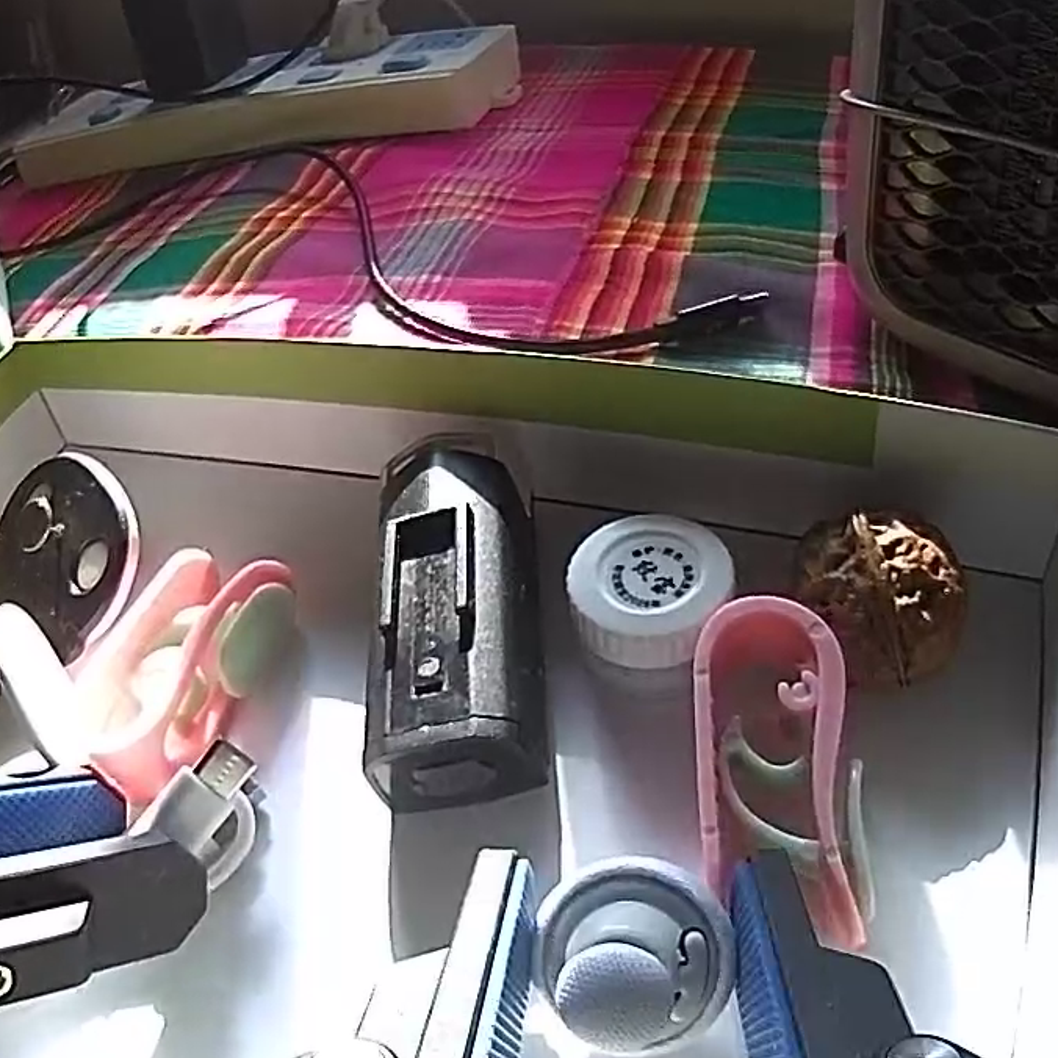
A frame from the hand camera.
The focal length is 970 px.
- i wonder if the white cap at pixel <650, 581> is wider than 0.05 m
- No.
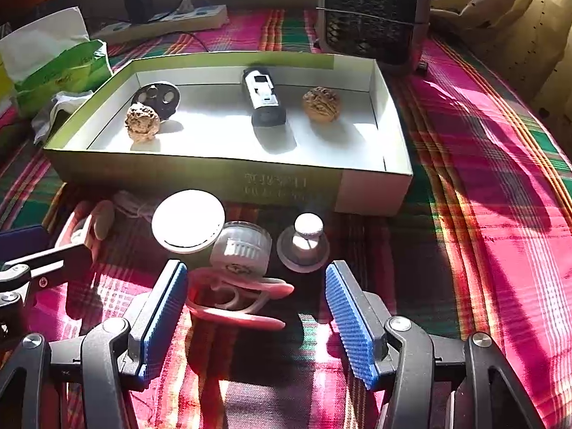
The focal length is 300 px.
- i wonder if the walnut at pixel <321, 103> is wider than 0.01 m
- Yes.
